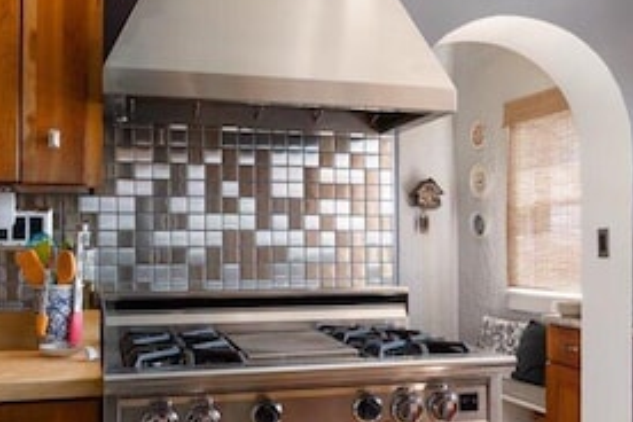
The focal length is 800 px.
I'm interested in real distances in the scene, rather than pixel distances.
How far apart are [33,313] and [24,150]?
512mm

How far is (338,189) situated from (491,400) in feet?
3.07

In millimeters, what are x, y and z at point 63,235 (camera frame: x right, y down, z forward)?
(-755, 74, 2427)

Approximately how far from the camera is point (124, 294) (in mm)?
2436

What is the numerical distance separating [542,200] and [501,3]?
208cm

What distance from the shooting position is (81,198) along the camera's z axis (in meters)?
2.46

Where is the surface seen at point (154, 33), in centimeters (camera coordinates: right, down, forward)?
(-40, -44, 202)

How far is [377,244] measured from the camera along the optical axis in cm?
270

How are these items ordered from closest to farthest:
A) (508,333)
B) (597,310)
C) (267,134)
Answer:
(267,134) → (597,310) → (508,333)

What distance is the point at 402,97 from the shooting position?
214cm

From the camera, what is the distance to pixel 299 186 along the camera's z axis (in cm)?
264

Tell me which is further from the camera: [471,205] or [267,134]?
[471,205]

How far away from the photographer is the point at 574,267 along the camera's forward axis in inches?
173

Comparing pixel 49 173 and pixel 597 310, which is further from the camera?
pixel 597 310

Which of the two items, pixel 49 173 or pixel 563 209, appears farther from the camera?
pixel 563 209

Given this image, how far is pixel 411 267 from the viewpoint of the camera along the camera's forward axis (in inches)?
184

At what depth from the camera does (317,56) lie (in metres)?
2.11

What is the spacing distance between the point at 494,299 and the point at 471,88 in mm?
1421

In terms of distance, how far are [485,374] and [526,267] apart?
2.96 metres

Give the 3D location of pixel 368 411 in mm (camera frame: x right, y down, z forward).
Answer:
(125, 479, 1889)

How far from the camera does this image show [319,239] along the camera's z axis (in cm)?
265

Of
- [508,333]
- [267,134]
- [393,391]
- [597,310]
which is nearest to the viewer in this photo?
[393,391]

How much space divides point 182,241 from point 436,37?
3.67 ft
